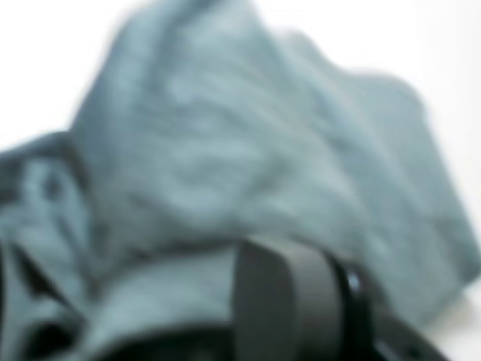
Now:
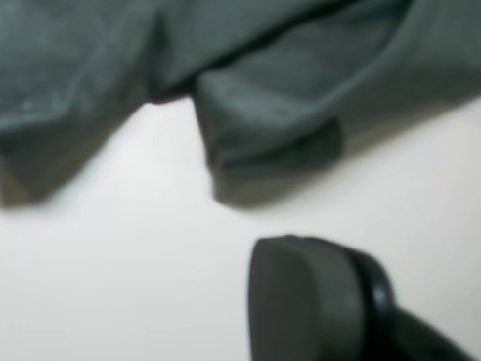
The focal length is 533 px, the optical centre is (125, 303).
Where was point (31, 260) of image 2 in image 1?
[7, 109]
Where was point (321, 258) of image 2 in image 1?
on the gripper
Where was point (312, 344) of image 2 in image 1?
on the gripper
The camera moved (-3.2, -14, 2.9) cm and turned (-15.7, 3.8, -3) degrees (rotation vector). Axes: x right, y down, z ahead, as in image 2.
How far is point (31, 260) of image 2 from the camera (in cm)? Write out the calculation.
In image 1: (7, 109)
Lens distortion: small
With the camera's turn undone = (7, 109) rotated by (15.7, -3.8, 3) degrees = (-37, -94)
Shift in y = -94 − 260 = -354 px
Pixels from centre = -94 − 303 = -397 px
Depth = (focal length × move down − pixels from centre × move ahead) ÷ shift = (533 × (-14) − (-397) × 2.9) ÷ (-354) = (-7462 − (-1151.3)) ÷ (-354) = -6310.7 ÷ (-354) = 17.8 cm
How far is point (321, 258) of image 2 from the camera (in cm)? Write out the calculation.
In image 1: it moves with the camera, so can't triangulate
Depth ≈ 8.1 cm
